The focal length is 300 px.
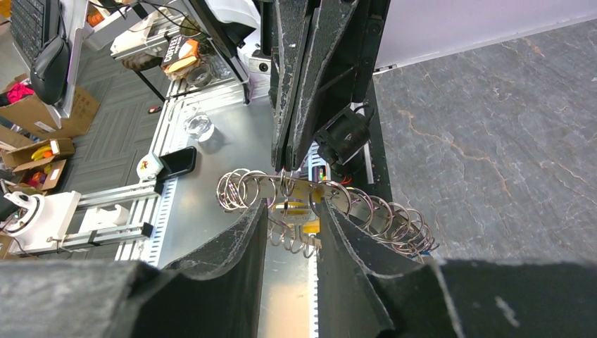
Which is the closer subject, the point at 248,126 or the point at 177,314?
the point at 177,314

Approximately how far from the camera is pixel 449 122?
58.6 cm

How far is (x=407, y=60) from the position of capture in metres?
0.707

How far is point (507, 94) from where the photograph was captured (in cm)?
57.5

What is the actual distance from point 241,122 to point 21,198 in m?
0.564

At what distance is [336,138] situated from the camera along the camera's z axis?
1.550 ft

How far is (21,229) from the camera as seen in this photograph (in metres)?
0.713

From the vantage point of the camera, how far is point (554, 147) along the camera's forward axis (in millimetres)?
499

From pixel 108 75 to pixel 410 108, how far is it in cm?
322.9

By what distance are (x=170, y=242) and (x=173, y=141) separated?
296mm

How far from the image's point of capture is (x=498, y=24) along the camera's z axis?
66.8 centimetres

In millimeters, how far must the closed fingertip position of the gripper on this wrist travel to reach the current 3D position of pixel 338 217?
39

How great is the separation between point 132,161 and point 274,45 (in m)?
2.273

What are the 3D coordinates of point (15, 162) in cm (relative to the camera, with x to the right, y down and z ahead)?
(-227.2, -5.9, 242.5)

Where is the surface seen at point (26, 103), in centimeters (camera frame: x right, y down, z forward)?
(-205.3, -49.9, 227.6)

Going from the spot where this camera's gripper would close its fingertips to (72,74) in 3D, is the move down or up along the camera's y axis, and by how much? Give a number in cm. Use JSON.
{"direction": "up", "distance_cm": 15.6}

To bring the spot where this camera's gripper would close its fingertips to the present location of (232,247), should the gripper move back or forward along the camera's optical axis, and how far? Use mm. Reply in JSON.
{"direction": "back", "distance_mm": 62}

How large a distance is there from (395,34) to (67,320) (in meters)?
0.794

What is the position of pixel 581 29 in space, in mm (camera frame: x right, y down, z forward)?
(559, -275, 593)

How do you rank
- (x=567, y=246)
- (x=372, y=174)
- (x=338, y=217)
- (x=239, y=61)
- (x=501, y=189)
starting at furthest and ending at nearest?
(x=239, y=61)
(x=372, y=174)
(x=501, y=189)
(x=567, y=246)
(x=338, y=217)

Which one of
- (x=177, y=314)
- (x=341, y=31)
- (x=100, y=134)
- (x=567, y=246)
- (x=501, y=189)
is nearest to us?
(x=177, y=314)

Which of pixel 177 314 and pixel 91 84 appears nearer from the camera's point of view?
pixel 177 314

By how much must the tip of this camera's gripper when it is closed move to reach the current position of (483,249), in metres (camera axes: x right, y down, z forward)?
(0.286, 0.105, 0.311)

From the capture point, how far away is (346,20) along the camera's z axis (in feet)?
0.443

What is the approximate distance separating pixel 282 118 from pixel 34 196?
897mm

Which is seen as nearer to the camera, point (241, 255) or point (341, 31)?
point (241, 255)

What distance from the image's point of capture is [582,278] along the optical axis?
0.107ft
